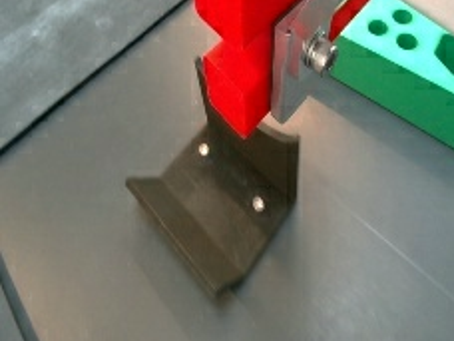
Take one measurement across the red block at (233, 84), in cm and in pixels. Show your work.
Real size ≈ 2.7 cm
Opposite edges: (208, 84), (269, 84)
Size in pixels = 269 − 208 = 61 px
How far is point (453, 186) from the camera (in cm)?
29.3
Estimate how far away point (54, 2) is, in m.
0.39
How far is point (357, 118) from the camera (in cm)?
34.2
